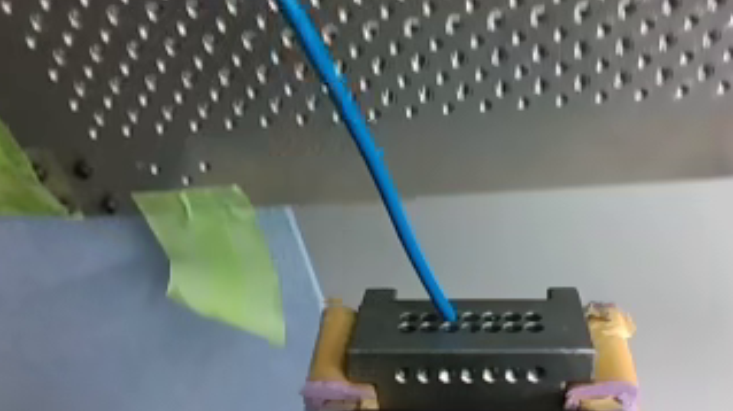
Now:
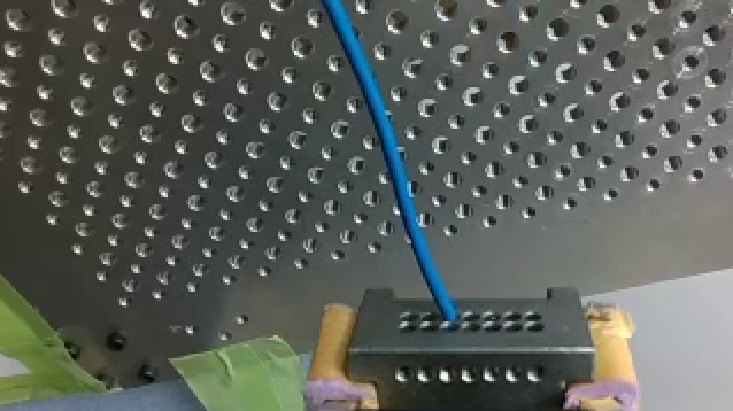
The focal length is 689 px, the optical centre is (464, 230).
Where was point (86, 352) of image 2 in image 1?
[52, 176]
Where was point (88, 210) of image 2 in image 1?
[67, 38]
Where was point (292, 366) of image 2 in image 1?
[248, 217]
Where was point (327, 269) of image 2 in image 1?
[290, 132]
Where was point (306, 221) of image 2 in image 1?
[275, 82]
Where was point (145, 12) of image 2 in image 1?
out of view
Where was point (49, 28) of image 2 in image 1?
out of view
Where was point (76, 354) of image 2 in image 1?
[43, 177]
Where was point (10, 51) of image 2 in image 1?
out of view
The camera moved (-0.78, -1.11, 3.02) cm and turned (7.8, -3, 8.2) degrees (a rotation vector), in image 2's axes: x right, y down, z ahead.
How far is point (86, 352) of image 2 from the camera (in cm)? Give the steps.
Match in image 1: (52, 176)
Lens distortion: small
Corrected for the turn = (52, 176) rotated by (-7.8, 3, -8.2) degrees = (101, 325)
Disparity in y = 325 - 352 = -27 px
Pixels from centre = 325 - 230 = 95 px
Depth = (focal length · move down - pixels from centre · move ahead) / disparity = (689 · (-1.11) - 95 · 3.02) / (-27) = (-764.79 - 286.9) / (-27) = -1051.69 / (-27) = 39.0 cm
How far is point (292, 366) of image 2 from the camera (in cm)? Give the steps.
Match in image 1: (248, 217)
Lens distortion: small
Corrected for the turn = (248, 217) rotated by (-7.8, 3, -8.2) degrees = (292, 339)
Disparity in y = 339 - 366 = -27 px
Pixels from centre = 339 - 230 = 109 px
Depth = (focal length · move down - pixels from centre · move ahead) / disparity = (689 · (-1.11) - 109 · 3.02) / (-27) = (-764.79 - 329.18) / (-27) = -1093.97 / (-27) = 40.5 cm
